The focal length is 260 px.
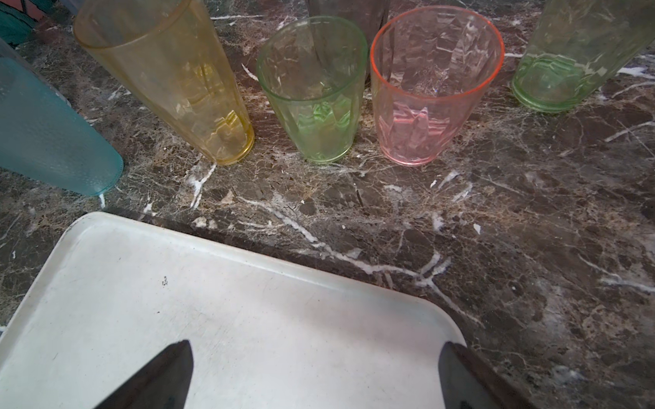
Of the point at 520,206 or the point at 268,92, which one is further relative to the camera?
the point at 520,206

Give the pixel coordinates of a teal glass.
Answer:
(28,131)

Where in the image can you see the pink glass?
(431,87)

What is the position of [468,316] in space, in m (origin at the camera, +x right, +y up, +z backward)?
(0.104, -0.078, -0.198)

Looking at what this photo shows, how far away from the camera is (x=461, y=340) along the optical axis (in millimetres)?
179

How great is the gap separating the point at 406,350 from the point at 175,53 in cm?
24.9

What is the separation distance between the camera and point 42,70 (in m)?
0.399

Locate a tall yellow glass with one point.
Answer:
(171, 72)

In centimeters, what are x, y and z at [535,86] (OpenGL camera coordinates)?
(18.5, 9.9, -24.4)

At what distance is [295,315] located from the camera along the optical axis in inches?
8.16

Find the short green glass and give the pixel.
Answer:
(315, 91)

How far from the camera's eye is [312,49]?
0.223 metres

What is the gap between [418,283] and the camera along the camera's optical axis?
0.690 ft

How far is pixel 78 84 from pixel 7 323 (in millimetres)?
315

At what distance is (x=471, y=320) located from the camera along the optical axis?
0.645 feet

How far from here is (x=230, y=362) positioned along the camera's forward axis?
19.9 cm

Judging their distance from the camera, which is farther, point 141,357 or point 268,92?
point 141,357

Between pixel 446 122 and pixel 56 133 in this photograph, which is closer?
pixel 446 122

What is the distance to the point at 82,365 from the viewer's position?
0.210 m

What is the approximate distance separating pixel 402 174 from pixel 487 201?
0.238ft

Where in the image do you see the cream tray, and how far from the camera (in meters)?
[227,310], 0.215 meters

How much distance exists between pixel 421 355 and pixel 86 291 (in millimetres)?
306
